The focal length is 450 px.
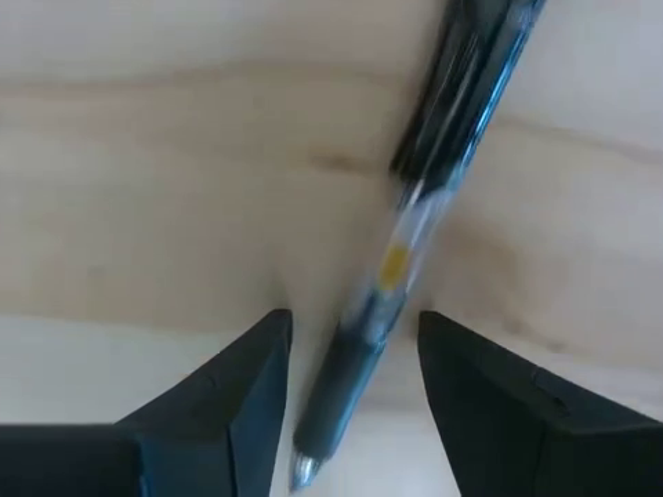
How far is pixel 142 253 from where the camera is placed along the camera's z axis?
0.297 ft

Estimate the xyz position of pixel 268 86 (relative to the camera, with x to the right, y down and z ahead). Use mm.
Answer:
(-11, -28, 77)

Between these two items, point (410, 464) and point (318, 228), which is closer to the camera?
point (318, 228)

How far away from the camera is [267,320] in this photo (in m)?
0.097

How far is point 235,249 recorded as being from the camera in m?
0.091

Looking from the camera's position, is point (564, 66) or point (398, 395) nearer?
point (564, 66)

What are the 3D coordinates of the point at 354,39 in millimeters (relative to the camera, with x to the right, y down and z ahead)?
(4, -35, 75)

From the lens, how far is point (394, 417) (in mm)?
114

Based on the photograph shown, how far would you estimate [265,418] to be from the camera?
0.261ft

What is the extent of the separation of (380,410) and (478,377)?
0.141 ft

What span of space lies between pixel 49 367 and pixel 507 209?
0.358 ft

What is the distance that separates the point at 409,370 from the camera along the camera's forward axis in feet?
0.353

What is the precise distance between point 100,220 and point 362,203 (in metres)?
0.052

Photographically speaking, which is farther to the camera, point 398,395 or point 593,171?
point 398,395

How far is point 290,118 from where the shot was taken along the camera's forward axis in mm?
80

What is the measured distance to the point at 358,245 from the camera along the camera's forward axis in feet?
0.301

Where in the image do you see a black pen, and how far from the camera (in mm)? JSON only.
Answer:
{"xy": [419, 207], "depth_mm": 89}
